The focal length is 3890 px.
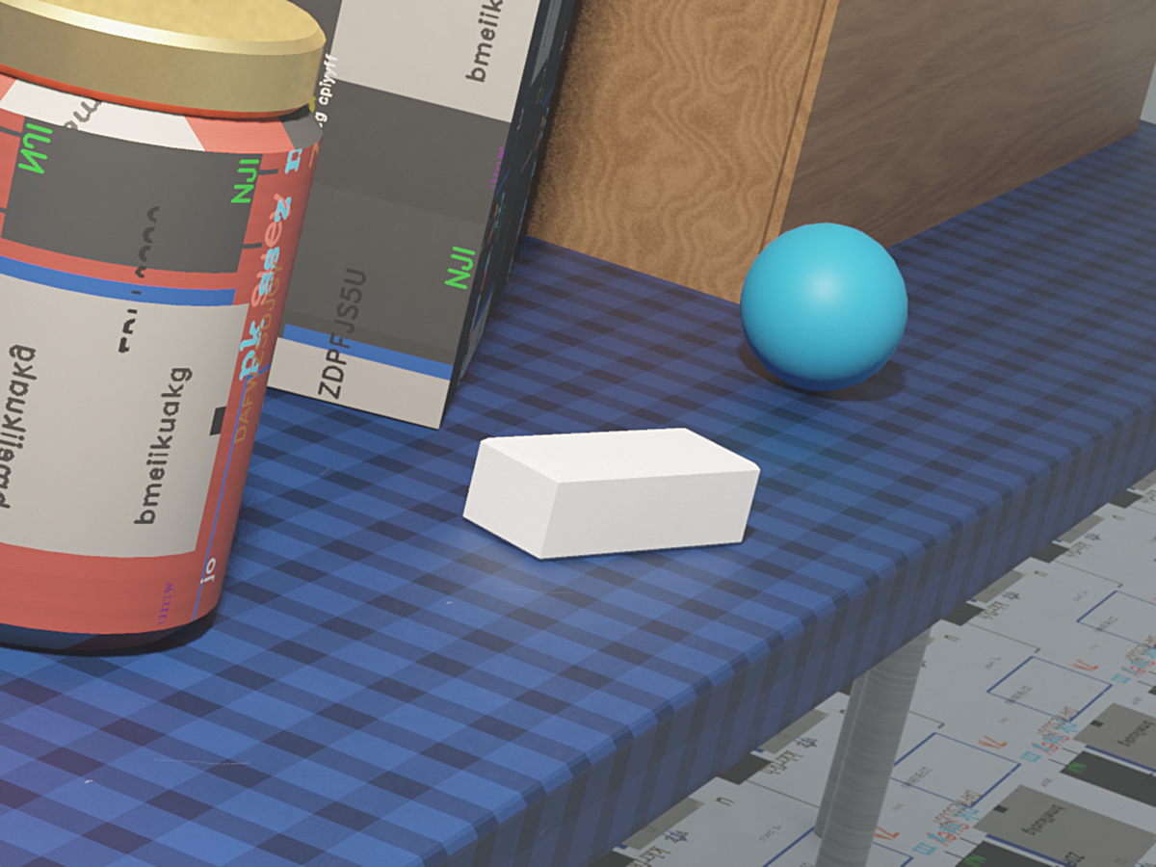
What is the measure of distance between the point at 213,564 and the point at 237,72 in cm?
10.2

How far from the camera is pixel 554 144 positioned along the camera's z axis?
1.160 meters

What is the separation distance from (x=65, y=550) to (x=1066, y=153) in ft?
2.693

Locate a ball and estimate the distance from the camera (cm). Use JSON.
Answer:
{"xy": [824, 306], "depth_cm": 104.3}

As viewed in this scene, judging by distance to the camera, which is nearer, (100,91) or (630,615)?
(100,91)

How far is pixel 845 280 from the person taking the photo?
41.13 inches

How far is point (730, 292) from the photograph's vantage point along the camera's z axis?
3.768ft

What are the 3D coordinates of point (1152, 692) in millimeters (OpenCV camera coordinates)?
(452, 204, 3061)

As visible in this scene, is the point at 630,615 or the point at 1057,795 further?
the point at 1057,795

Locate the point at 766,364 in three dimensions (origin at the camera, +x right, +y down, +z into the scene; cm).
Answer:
(5.1, -1.9, 106.1)

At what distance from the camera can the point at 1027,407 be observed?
3.643 feet

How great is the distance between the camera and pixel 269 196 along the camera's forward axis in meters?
0.730

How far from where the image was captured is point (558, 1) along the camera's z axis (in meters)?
1.000

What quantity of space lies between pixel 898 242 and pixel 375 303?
380 mm

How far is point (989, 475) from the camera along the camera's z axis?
1.029 m

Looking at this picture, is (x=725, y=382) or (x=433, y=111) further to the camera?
(x=725, y=382)

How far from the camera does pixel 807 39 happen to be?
1126mm

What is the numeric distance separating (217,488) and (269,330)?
0.105 ft
